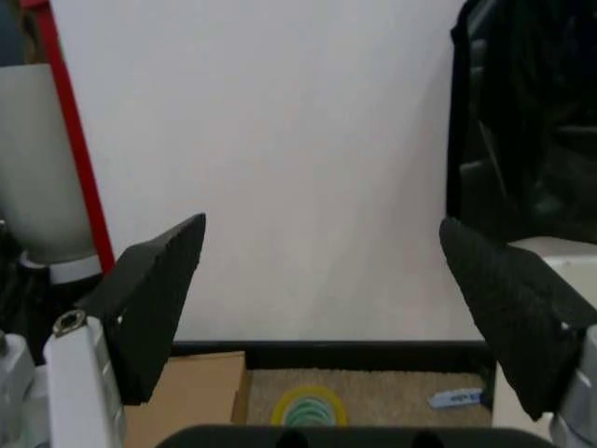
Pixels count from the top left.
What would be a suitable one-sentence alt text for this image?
An open robot gripper with two dark fingers faces a large blank white panel, with a few items on the floor below.
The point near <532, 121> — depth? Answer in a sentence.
The z-distance from the camera to the point near <532, 121> is 430 millimetres.
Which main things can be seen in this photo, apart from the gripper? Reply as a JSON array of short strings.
["white panel", "red strip", "pale cylinder", "shiny black material", "brown cardboard", "yellow ring-shaped roll", "small pale blue and white object", "carpet"]
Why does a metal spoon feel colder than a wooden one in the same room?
Metal conducts heat away from your hand faster than wood does.
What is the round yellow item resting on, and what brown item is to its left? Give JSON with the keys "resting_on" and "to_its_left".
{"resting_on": "carpet", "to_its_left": "cardboard"}
